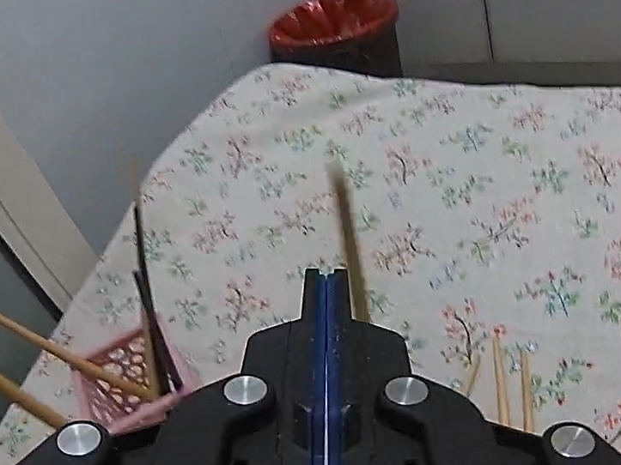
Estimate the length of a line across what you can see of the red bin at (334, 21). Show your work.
Physical span: about 24.9 cm
Opposite edges: (267, 34), (397, 34)
Span in the image = 397 - 267 = 130 px
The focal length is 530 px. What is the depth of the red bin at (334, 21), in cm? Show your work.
Distance from the camera = focal length * physical span / span in the image = 530 * 24.9 / 130 = 101.5 cm
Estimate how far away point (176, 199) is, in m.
0.580
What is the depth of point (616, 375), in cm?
30.1
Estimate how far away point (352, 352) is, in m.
0.091
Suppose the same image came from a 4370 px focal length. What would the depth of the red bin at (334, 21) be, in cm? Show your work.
Distance from the camera = focal length * physical span / span in the image = 4370 * 24.9 / 130 = 837.0 cm
